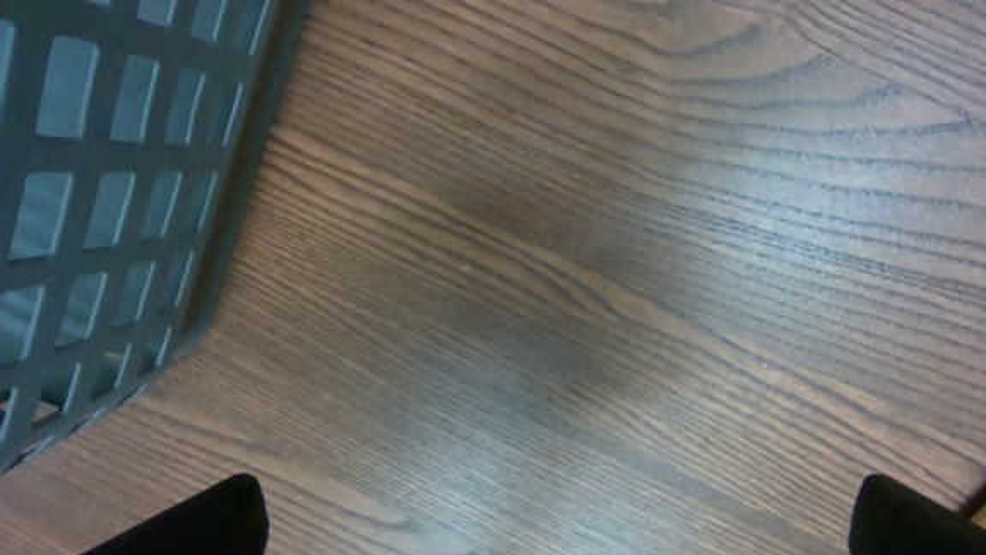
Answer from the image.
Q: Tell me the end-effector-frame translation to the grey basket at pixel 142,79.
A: 12.2 cm to the left, then 6.2 cm up, then 10.7 cm forward.
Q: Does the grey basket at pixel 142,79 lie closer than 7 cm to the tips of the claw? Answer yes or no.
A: No.
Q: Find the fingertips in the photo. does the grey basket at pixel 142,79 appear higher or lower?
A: Higher.
